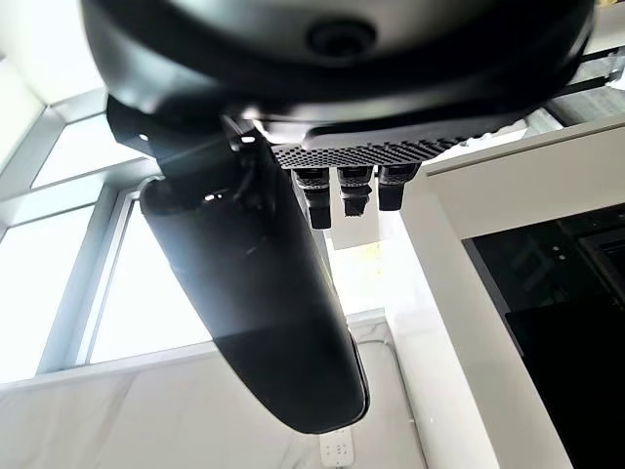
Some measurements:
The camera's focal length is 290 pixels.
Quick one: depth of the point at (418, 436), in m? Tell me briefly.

From the viewpoint of this photo, the point at (418, 436) is 0.605 m away.

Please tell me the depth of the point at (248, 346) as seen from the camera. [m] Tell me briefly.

The z-distance from the camera to the point at (248, 346) is 0.069 m.

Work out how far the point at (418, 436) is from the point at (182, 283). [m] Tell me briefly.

The distance separating the point at (418, 436) and the point at (182, 283) is roughly 0.710 m.

